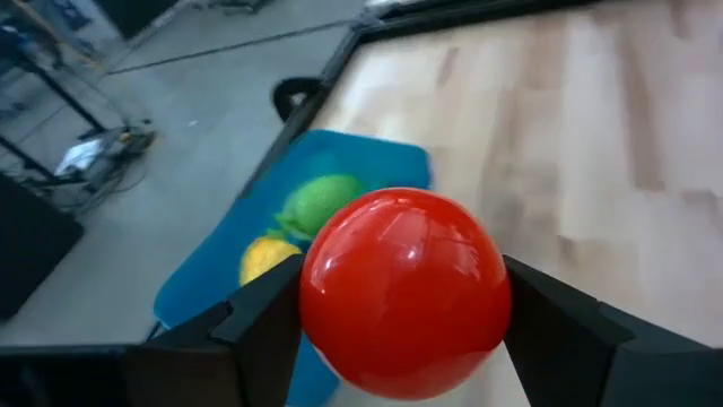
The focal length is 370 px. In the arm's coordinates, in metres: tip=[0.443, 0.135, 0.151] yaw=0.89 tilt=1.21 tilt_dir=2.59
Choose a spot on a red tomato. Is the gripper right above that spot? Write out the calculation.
Red tomato: at (408, 300)
Going straight down, the gripper lands at: (398, 270)
Error right in the picture ≈ 0.006 m
Error up in the picture ≈ -0.025 m
Picture right, in the arm's axes = (cos(yaw), sin(yaw)) = (cos(0.89), sin(0.89)) = (0.629, 0.777)
Picture up, in the arm's axes = (-sin(yaw), cos(yaw)) = (-0.777, 0.629)
Move = error right × picture right + error up × picture up = 0.006 × (0.629, 0.777) + (-0.025) × (-0.777, 0.629) = (0.023, -0.011) m
Target = tip + move = (0.443, 0.135) + (0.023, -0.011) = (0.466, 0.124) m
Distance to move = √(0.023² + (-0.011)²) = 0.025 m
Lined up (within 0.02 m)? 0.025 ≥ 0.02, so no
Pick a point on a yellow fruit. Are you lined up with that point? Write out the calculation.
Yellow fruit: at (269, 250)
Going straight down, the gripper lands at: (398, 270)
Error right in the picture ≈ -0.115 m
Error up in the picture ≈ 0.112 m
Picture right, in the arm's axes = (cos(yaw), sin(yaw)) = (cos(0.89), sin(0.89)) = (0.629, 0.777)
Picture up, in the arm's axes = (-sin(yaw), cos(yaw)) = (-0.777, 0.629)
Move = error right × picture right + error up × picture up = -0.115 × (0.629, 0.777) + 0.112 × (-0.777, 0.629) = (-0.159, -0.019) m
Target = tip + move = (0.443, 0.135) + (-0.159, -0.019) = (0.284, 0.116) m
Distance to move = √((-0.159)² + (-0.019)²) = 0.160 m
Lined up (within 0.02 m)? 0.160 ≥ 0.02, so no
